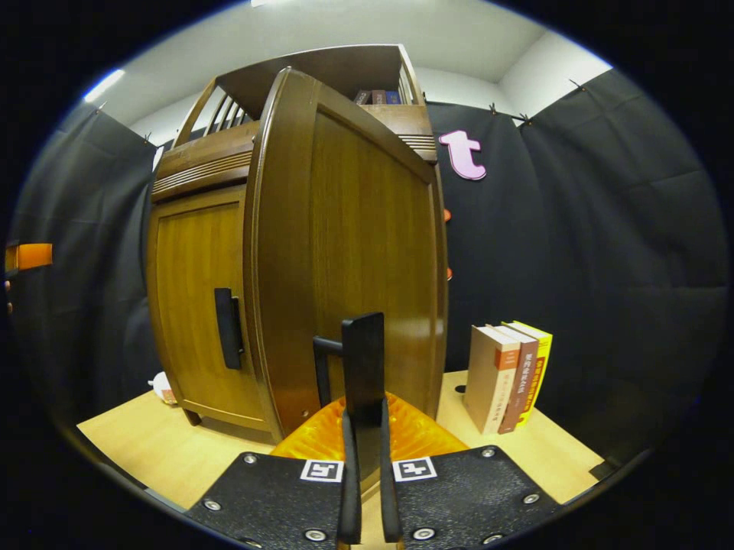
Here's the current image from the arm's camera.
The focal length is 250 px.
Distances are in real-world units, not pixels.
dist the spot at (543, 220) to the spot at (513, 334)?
I'd say 76.0 centimeters.
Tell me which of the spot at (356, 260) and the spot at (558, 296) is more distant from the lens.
The spot at (558, 296) is further away.
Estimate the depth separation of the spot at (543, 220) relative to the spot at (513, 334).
41.4 centimeters, approximately.
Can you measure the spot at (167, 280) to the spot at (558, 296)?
Just about 130.8 centimeters.
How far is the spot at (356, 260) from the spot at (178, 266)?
My estimate is 36.8 centimeters.
